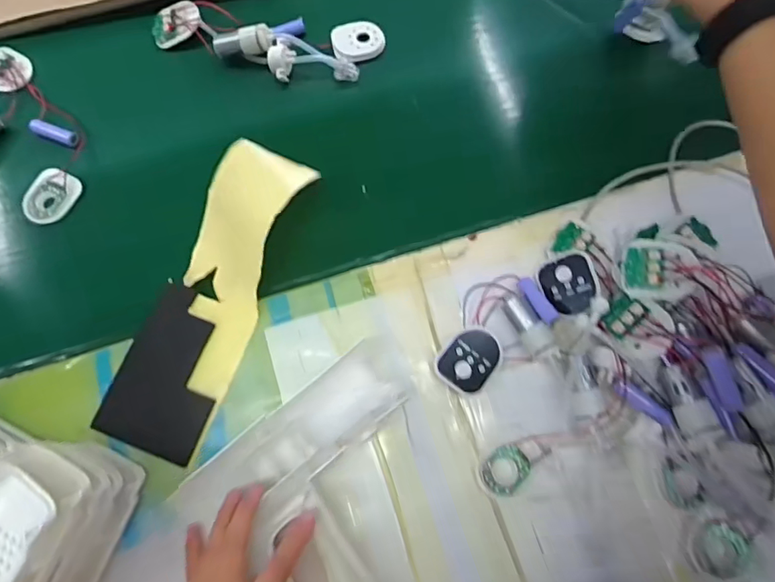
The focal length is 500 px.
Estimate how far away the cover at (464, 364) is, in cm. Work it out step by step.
Edge pixels: (492, 334), (448, 384)
True size ≈ 5.7 cm
Size in pixels = √((492 − 448)² + (384 − 334)²) = 67 px
Distance from the camera = focal length × true size / size in pixels = 500 × 5.7 / 67 = 42.5 cm
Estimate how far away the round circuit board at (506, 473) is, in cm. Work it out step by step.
Edge pixels: (486, 488), (523, 452)
True size ≈ 4.3 cm
Size in pixels = √((523 − 486)² + (488 − 452)²) = 52 px
Distance from the camera = focal length × true size / size in pixels = 500 × 4.3 / 52 = 41.3 cm
